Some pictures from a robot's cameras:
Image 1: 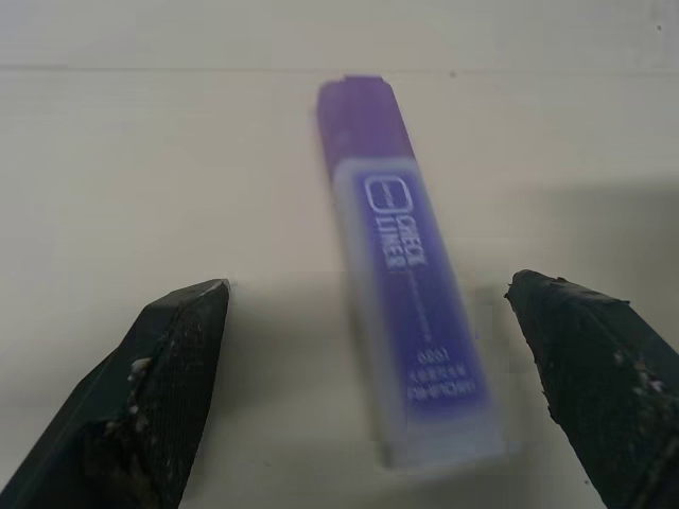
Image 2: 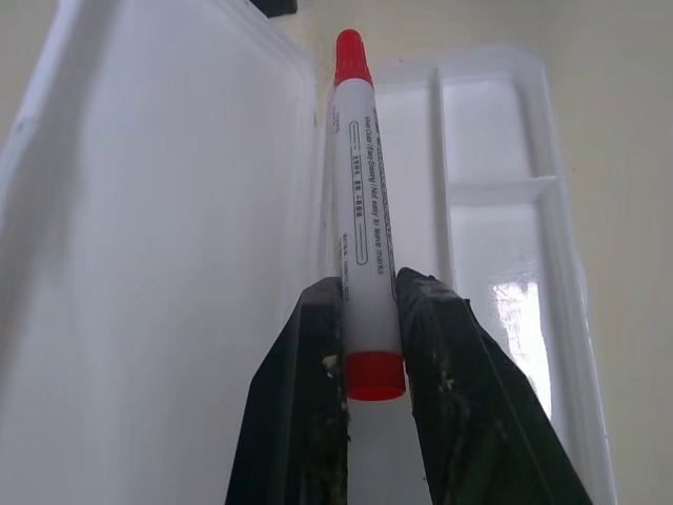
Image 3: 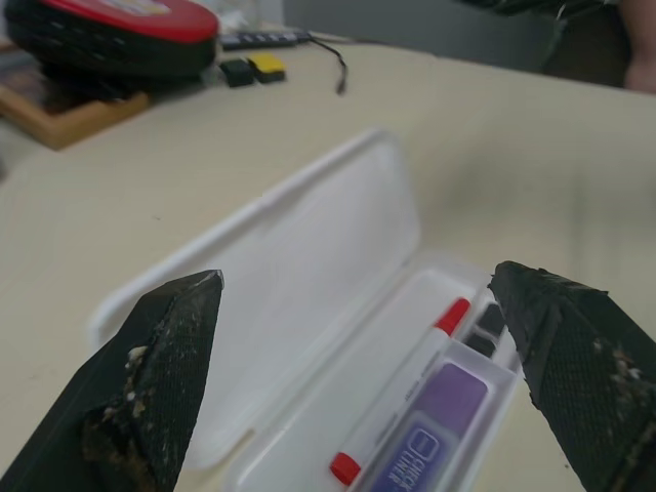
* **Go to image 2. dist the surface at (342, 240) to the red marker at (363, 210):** 9 mm
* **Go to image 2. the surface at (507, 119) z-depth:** 178 mm
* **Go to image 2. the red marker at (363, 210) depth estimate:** 104 mm
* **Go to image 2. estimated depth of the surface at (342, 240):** 104 mm
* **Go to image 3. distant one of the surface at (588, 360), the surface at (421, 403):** The surface at (421, 403)
